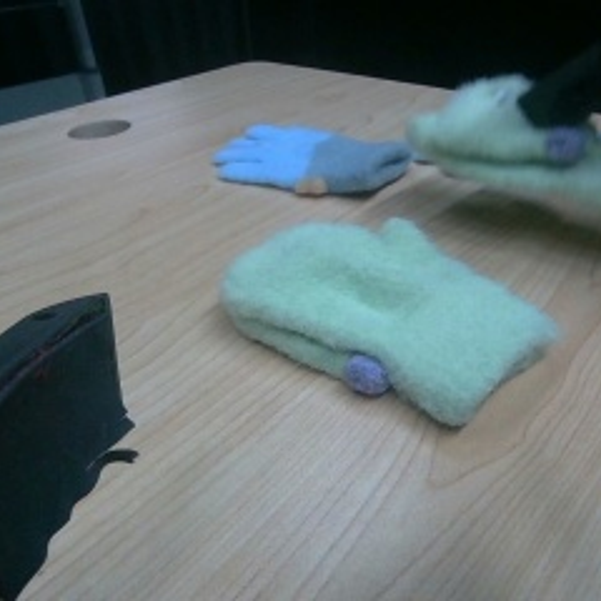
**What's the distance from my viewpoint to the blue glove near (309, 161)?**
33.2 cm

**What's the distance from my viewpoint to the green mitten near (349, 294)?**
20.0 cm

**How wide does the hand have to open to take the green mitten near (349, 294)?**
10.5 cm

